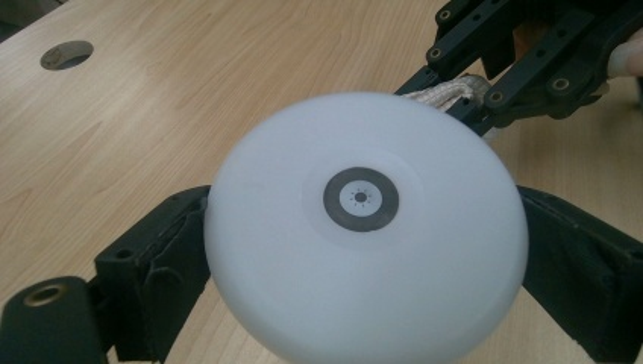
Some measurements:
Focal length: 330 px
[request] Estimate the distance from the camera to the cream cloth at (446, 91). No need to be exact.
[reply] Its depth is about 15 centimetres.
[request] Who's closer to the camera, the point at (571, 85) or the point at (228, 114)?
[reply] The nearer one is the point at (571, 85).
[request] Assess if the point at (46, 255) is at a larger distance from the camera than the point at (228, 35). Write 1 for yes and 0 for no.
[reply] 0
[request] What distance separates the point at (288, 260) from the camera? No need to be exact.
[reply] Roughly 7 centimetres from the viewpoint.
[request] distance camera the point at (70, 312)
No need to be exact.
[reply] Its depth is about 5 centimetres.
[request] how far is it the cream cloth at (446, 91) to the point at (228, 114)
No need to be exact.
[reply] Around 18 centimetres, point to point.
